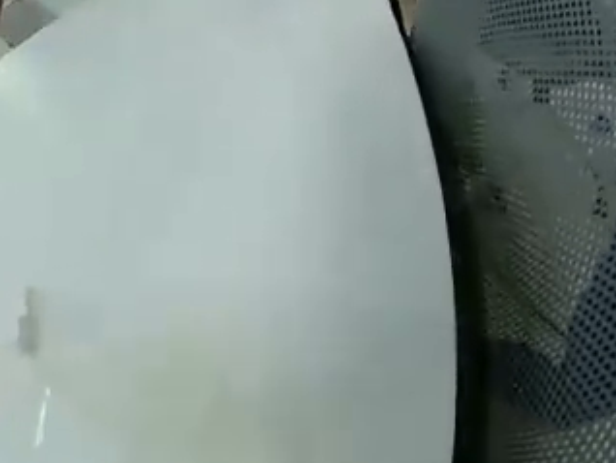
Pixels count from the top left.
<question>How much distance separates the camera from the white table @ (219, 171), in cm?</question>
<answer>25.2</answer>
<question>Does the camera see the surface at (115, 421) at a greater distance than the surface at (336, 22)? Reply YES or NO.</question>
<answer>NO</answer>
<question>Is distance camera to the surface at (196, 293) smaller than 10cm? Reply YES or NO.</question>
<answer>NO</answer>
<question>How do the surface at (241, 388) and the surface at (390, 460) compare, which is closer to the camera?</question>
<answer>surface at (390, 460)</answer>
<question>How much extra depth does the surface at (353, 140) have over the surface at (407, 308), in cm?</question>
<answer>6.1</answer>
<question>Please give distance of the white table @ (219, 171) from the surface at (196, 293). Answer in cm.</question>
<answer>8.3</answer>
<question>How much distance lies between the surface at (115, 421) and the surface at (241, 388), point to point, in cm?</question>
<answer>7.5</answer>
